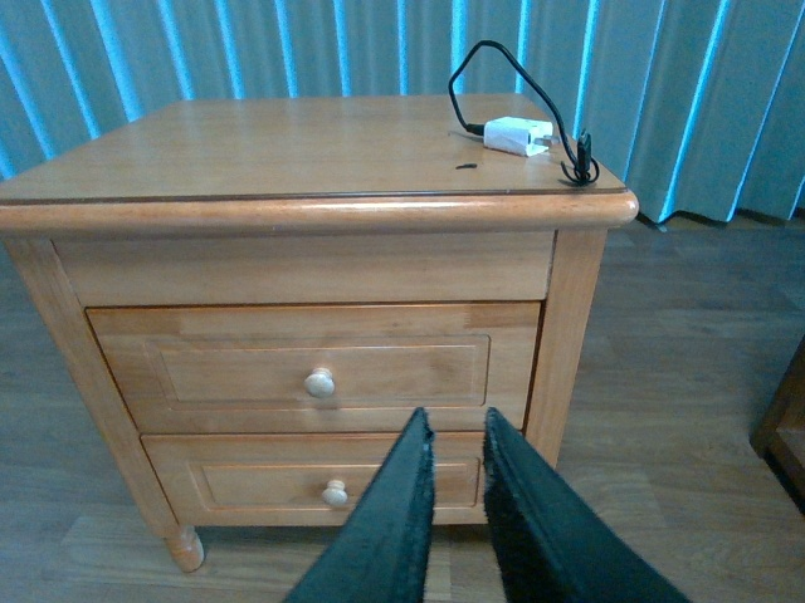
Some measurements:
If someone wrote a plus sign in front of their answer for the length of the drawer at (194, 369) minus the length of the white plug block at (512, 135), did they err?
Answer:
no
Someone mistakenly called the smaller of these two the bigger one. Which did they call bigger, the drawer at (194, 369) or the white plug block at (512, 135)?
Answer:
the white plug block
